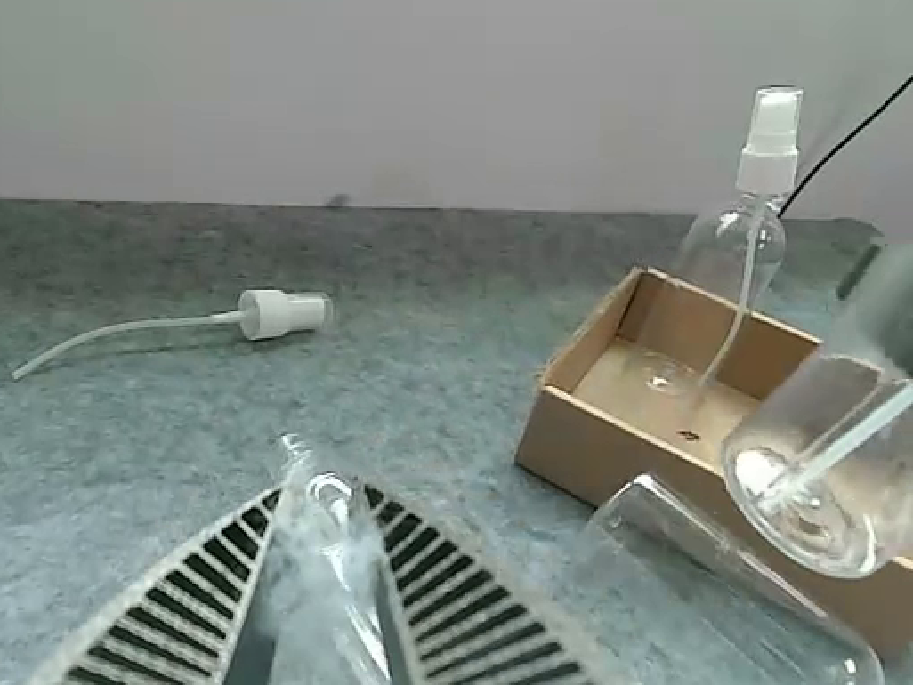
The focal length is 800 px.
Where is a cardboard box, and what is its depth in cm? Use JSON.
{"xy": [602, 429], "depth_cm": 30.9}
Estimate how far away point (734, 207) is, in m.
0.361
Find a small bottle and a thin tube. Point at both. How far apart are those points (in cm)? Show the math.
Small bottle: pixel (732, 248), depth ≈ 36.4 cm
Thin tube: pixel (61, 349), depth ≈ 33.8 cm
Offset across the image ≈ 29.8 cm
Depth offset = 36.4 - 33.8 = 2.6 cm
Straight-line distance = √(offset across the image² + depth offset²) = √(29.8² + 2.6²) = 29.9 cm
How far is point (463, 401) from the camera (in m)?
0.370
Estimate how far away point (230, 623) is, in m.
0.103
